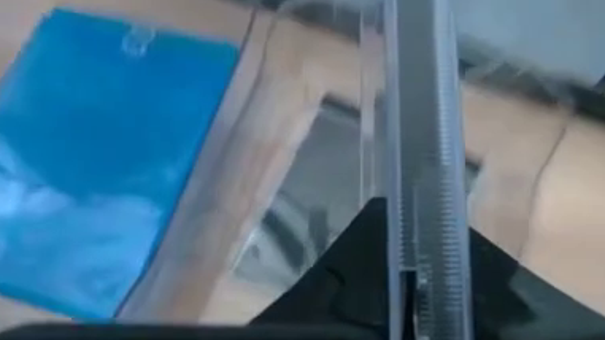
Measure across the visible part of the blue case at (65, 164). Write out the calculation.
Actual size ≈ 18.7 cm
Endpoints: (1, 292), (135, 25)
Size in the image = sqrt((135 - 1)^2 + (292 - 25)^2) = 299 px
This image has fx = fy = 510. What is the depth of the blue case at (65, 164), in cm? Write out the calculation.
Distance from the camera = focal length * actual size / size in the image = 510 * 18.7 / 299 = 31.9 cm
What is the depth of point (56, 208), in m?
0.30
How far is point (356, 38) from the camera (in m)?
0.41
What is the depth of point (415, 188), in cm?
7.3
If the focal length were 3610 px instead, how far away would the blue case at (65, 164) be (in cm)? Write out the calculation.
Distance from the camera = focal length * actual size / size in the image = 3610 * 18.7 / 299 = 225.8 cm
